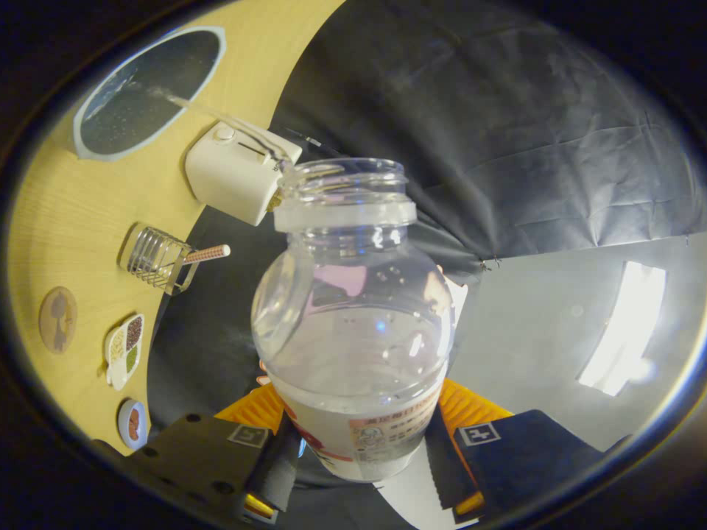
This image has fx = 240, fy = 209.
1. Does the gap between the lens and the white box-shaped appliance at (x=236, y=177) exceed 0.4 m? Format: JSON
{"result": false}
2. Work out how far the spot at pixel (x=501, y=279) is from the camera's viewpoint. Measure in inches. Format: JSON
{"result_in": 51.9}
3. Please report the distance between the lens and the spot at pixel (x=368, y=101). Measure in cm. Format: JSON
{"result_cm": 54.4}
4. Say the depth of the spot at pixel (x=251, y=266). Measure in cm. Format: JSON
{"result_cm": 68.1}
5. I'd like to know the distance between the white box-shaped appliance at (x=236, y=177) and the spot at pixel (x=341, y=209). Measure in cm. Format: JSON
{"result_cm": 29.0}
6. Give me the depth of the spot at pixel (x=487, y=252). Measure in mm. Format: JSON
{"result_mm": 1275}
